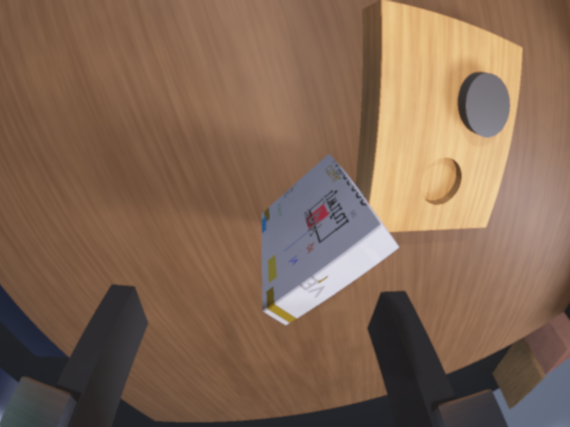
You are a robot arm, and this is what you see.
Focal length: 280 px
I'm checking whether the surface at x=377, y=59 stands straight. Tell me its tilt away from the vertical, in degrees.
1°.
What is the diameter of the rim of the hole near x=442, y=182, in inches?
1.6 inches.
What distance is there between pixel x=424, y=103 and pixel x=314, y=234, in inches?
4.5 inches.
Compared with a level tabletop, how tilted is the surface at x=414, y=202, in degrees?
0°.
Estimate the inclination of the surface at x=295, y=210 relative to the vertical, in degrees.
0°.
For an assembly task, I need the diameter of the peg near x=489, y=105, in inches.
1.9 inches.
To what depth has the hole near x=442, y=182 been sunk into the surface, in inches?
0.3 inches.
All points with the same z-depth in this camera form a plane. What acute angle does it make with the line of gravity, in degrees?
61°.
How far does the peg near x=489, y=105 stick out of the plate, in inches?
0.4 inches.
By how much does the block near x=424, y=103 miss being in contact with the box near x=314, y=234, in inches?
0.4 inches.
